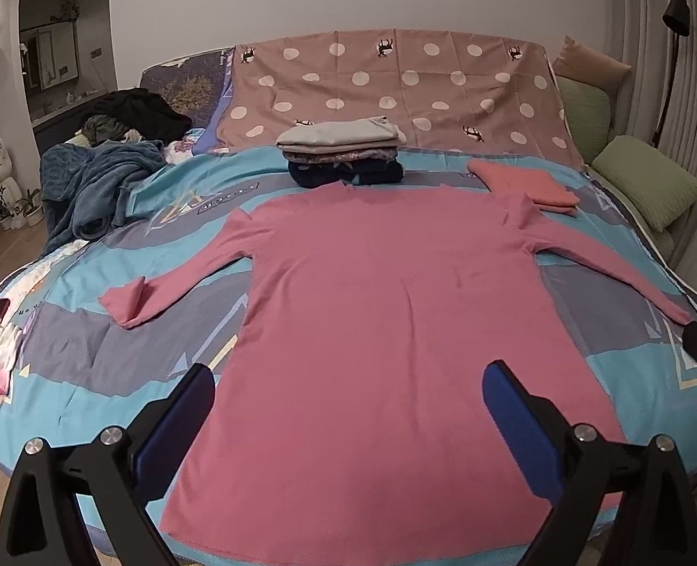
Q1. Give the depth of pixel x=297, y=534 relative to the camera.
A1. Looks like 18.4 cm.

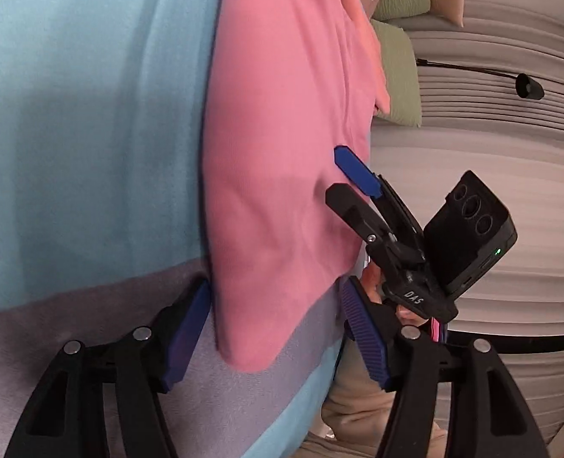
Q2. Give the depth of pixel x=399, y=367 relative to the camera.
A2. Looks like 6.2 cm.

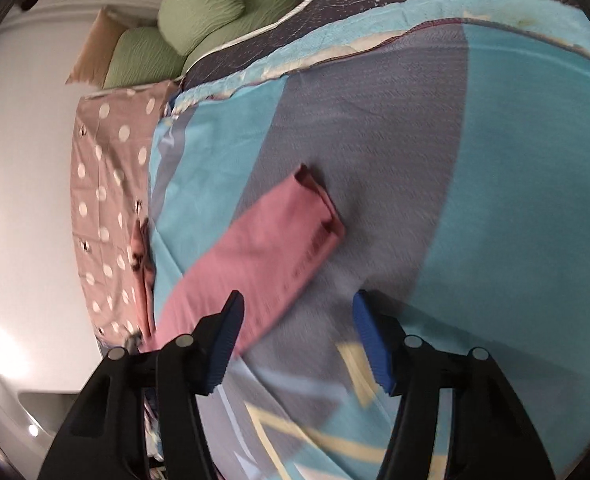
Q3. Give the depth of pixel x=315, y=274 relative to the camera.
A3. Looks like 12.6 cm.

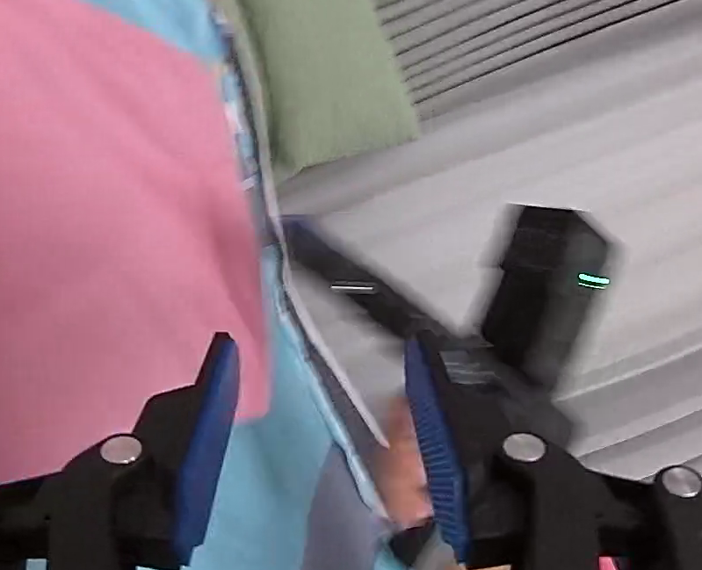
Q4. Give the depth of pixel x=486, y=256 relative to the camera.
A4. Looks like 114.8 cm.

